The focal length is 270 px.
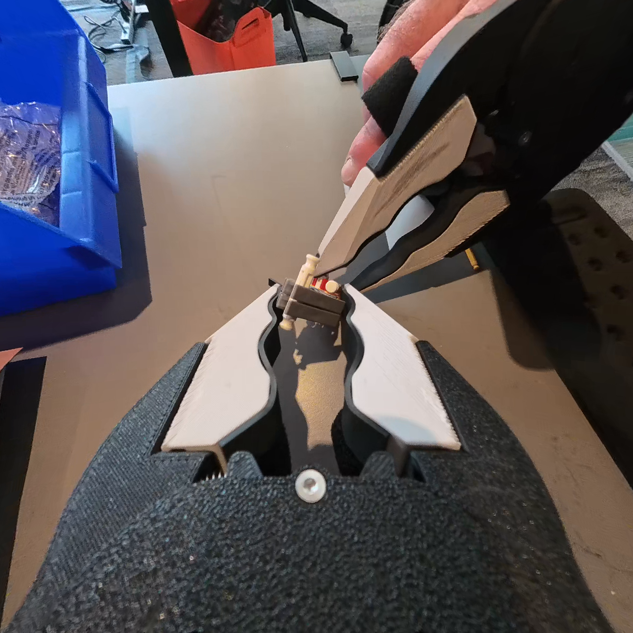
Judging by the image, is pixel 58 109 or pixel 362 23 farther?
pixel 362 23

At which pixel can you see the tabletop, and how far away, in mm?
[222, 154], 229 mm

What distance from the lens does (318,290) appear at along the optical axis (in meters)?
0.12

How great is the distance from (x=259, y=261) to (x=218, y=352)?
0.378ft

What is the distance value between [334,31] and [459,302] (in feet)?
7.10

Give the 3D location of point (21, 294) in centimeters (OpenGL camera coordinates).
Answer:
(-17.0, 1.3, -15.3)

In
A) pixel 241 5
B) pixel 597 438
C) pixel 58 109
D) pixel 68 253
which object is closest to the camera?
pixel 68 253

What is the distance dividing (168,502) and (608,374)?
0.22 metres

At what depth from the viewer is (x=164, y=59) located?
144.5 cm

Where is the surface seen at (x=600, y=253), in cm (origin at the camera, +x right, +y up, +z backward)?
(19.3, 4.3, -18.0)

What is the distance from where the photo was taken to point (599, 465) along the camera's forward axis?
15.0 centimetres

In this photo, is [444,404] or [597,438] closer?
[444,404]

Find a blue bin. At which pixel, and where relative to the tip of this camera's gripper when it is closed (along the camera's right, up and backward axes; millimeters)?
[68, 205], offset (-131, 43, 11)

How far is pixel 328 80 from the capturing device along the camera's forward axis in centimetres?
27.2

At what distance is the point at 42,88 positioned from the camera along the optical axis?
0.21 metres

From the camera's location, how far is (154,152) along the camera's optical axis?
0.746ft

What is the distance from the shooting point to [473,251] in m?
0.20

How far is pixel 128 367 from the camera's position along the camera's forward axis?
162mm

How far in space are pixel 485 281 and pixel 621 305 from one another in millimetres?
76
